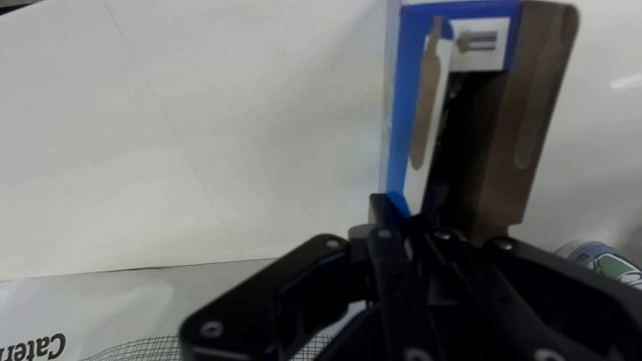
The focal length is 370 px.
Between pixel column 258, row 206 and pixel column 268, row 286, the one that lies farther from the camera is pixel column 258, row 206.
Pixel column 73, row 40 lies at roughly 0.26 m from the camera.
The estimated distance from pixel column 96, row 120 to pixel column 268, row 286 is 0.27 m.
